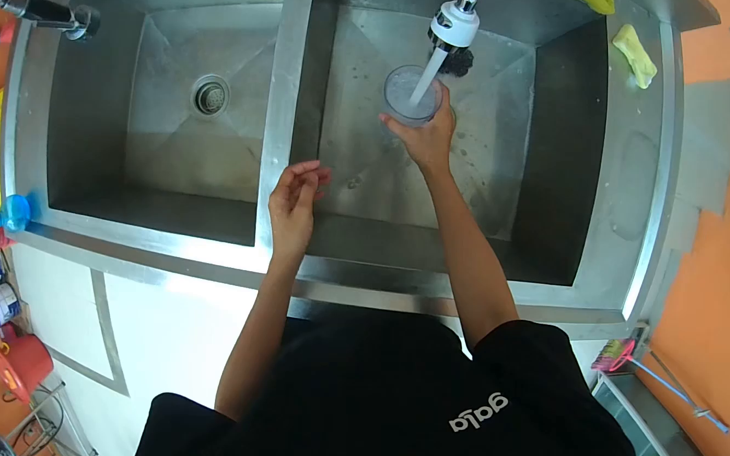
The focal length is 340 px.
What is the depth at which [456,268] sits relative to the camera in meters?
0.412

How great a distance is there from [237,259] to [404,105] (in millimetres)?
339

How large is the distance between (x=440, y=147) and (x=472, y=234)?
0.420 ft

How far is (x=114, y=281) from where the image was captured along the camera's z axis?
143.7 cm

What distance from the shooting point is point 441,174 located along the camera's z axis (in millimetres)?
460

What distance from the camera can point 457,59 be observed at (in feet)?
2.224

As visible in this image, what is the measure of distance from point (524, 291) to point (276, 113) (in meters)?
0.498

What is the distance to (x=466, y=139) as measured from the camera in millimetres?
745

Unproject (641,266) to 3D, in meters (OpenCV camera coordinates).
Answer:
(0.566, 0.079, 0.505)

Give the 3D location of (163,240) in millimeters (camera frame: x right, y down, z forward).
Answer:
(-337, 22, 490)

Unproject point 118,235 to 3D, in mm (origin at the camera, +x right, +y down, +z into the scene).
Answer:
(-433, 15, 474)

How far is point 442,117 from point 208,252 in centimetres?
40.6

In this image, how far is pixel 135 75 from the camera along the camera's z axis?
2.221 feet

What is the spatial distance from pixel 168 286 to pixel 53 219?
1519 mm

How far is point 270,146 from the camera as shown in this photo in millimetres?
449

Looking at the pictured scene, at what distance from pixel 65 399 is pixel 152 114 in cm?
224.7

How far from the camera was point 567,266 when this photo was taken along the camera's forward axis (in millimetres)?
521

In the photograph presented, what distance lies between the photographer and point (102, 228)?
475mm
